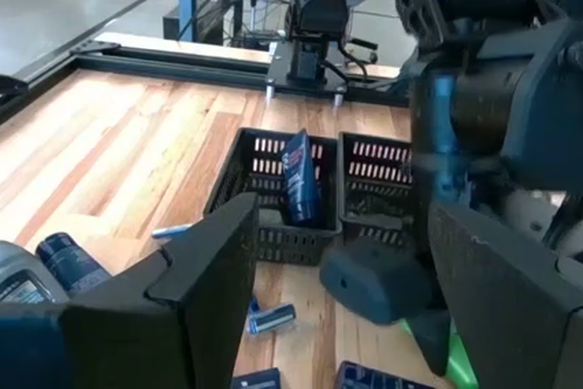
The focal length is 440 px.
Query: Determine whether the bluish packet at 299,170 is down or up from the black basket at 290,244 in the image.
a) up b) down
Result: a) up
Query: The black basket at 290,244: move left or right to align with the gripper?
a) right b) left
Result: a) right
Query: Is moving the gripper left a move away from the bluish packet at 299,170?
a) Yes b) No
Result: b) No
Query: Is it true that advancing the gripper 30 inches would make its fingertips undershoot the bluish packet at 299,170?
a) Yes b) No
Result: b) No
